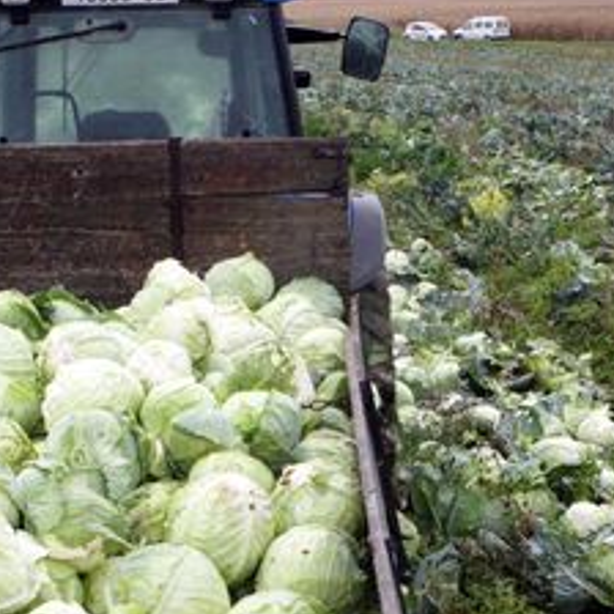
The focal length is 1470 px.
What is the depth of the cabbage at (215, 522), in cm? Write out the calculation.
Opposite edges: (177, 492), (261, 557)
True size ≈ 27.9 cm
Apparent size = √((261 - 177)² + (557 - 492)²) = 106 px
Depth = focal length × true size / apparent size = 1470 × 27.9 / 106 = 386.9 cm
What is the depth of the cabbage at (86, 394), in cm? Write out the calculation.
Opposite edges: (41, 403), (145, 391)
True size ≈ 32.3 cm
Apparent size = √((145 - 41)² + (403 - 391)²) = 105 px
Depth = focal length × true size / apparent size = 1470 × 32.3 / 105 = 452.2 cm
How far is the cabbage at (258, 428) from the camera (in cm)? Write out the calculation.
Opposite edges: (223, 409), (302, 409)
True size ≈ 23.5 cm
Apparent size = 302 - 223 = 79 px
Depth = focal length × true size / apparent size = 1470 × 23.5 / 79 = 437.3 cm
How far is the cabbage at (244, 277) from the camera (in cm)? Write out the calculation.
Opposite edges: (204, 281), (275, 281)
True size ≈ 27.6 cm
Apparent size = 275 - 204 = 71 px
Depth = focal length × true size / apparent size = 1470 × 27.6 / 71 = 571.4 cm
